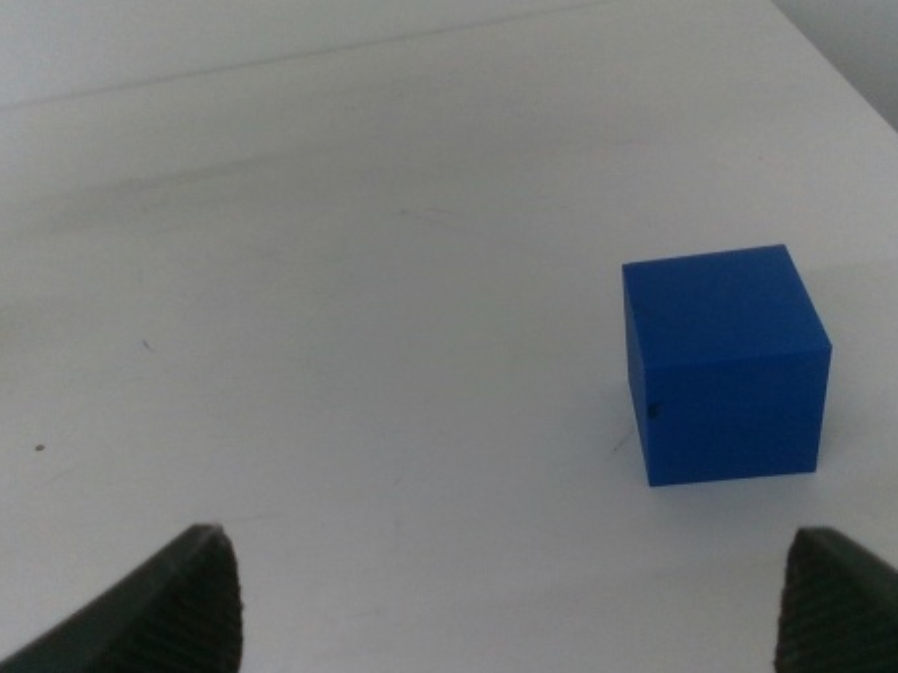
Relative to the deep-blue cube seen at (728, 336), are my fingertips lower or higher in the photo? In the photo, the fingertips appear lower than the deep-blue cube seen at (728, 336).
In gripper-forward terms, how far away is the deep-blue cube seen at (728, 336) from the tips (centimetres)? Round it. The forward offset of the deep-blue cube seen at (728, 336) from the gripper's fingertips along the tool axis is 14 centimetres.
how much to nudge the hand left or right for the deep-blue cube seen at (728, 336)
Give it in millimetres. Seen from the wrist camera, the deep-blue cube seen at (728, 336) is offset from the fingertips by 66 millimetres to the right.
